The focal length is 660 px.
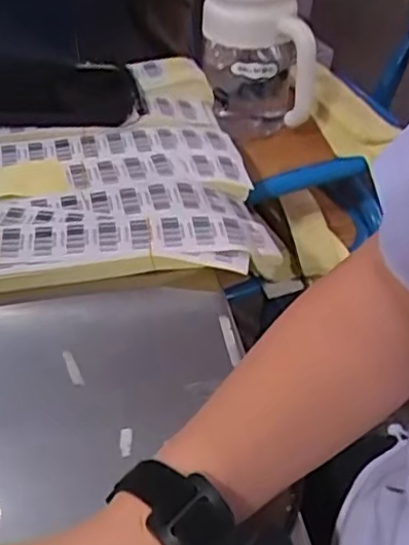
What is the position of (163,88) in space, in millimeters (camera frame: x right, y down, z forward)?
(-43, -190, 708)

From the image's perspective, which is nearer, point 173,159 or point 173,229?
point 173,229

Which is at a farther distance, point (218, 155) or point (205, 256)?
point (218, 155)

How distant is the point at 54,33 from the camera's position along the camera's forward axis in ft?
2.686

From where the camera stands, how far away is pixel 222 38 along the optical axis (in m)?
0.700

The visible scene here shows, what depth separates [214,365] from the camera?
0.511m

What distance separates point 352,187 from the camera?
94.6 cm

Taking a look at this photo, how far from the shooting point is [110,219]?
0.546m

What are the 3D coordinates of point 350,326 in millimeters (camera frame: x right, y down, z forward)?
(77, 29, 355)

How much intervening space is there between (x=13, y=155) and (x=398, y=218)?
0.386 metres

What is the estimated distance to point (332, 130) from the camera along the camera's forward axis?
76.6 cm

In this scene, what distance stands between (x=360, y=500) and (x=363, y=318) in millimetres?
137

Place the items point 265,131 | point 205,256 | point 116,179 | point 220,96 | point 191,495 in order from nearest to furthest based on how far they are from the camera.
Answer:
point 191,495, point 205,256, point 116,179, point 220,96, point 265,131

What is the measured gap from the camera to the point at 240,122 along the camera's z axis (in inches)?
30.75

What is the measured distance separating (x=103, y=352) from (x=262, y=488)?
0.639ft

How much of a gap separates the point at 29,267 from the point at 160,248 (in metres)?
0.102

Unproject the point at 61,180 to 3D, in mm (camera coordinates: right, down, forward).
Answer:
(-129, -82, 595)

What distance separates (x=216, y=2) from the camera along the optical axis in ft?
2.312

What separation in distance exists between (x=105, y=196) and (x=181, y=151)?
0.099 metres

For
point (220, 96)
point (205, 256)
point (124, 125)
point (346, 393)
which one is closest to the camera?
point (346, 393)

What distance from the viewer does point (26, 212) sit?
55.0 centimetres

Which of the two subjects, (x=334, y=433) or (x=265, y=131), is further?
(x=265, y=131)

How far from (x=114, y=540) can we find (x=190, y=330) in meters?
0.246
